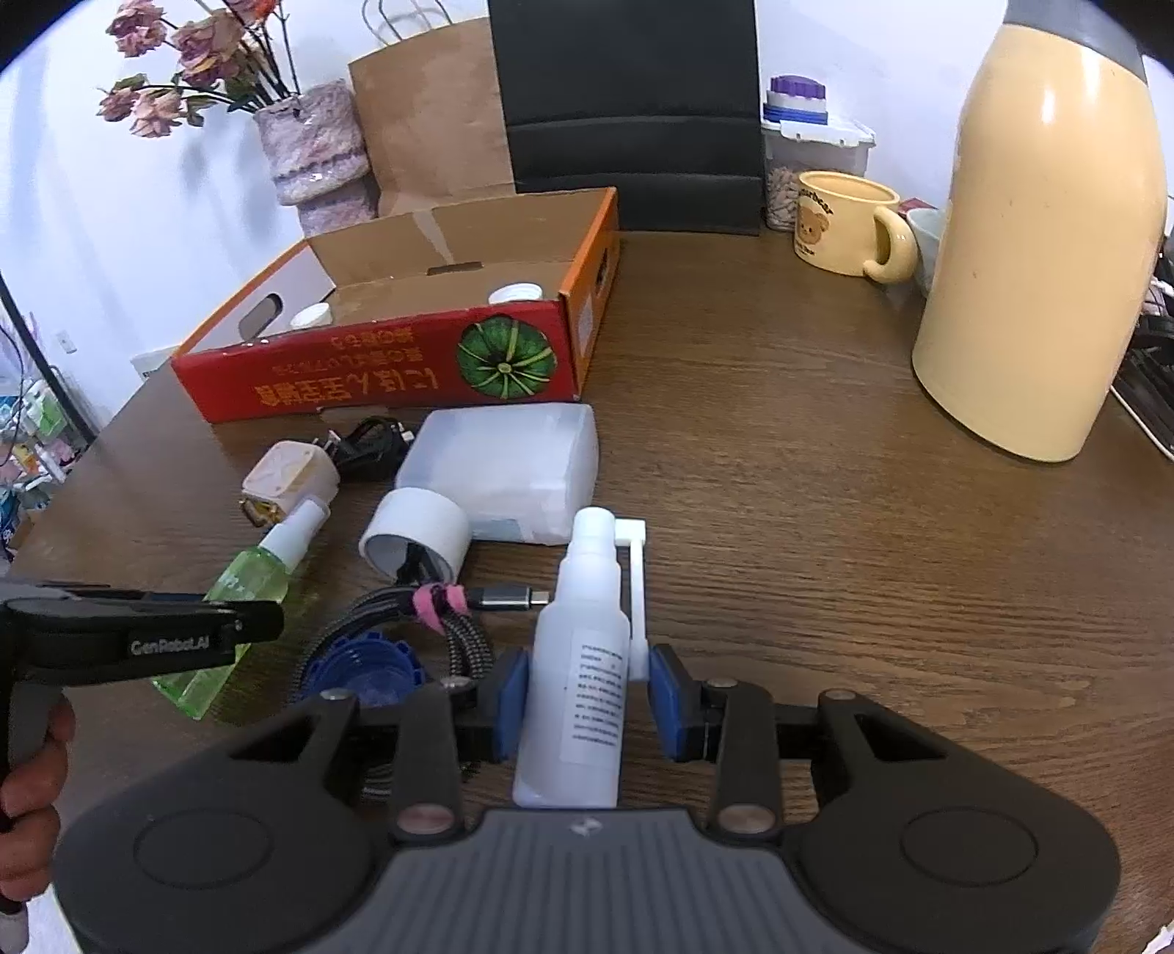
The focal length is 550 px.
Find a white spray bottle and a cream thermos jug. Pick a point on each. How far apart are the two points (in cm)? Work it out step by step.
White spray bottle: pixel (572, 726), depth ≈ 12.1 cm
Cream thermos jug: pixel (1021, 329), depth ≈ 20.8 cm
Difference in the image plane ≈ 27.9 cm
Depth difference = 20.8 - 12.1 = 8.7 cm
Total distance = √(difference in the image plane² + depth difference²) = √(27.9² + 8.7²) = 29.2 cm
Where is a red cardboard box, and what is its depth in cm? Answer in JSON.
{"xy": [413, 336], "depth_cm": 28.6}
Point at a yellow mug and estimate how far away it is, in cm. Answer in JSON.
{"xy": [850, 230], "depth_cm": 37.4}
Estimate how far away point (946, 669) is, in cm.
18.7
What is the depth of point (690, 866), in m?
0.048
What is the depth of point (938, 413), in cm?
28.4
